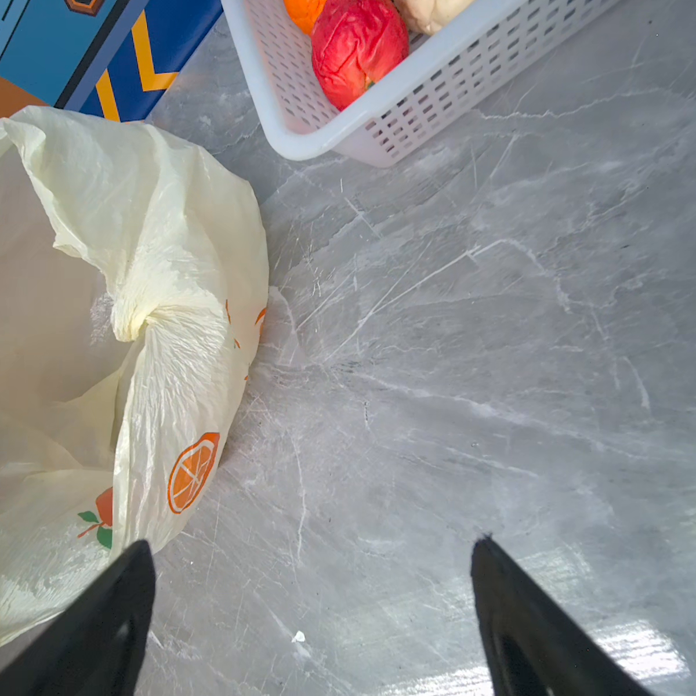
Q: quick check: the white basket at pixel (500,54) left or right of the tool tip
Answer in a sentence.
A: To center on the white basket at pixel (500,54), the arm must translate right.
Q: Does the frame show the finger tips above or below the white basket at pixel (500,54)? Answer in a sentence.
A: In the frame, the finger tips are below the white basket at pixel (500,54).
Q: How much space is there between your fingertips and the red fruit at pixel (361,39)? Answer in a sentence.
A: Distance from the claw tips to the red fruit at pixel (361,39) is estimated at 28.6 cm.
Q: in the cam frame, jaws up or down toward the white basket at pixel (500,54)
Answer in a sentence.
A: In image space, the end effector points at the white basket at pixel (500,54) after moving up.
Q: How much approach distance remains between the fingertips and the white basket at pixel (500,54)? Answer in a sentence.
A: The along-axis distance from the fingertips to the white basket at pixel (500,54) works out to 20.3 cm.
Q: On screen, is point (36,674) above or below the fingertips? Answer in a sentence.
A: In the photo, point (36,674) is below the fingertips.
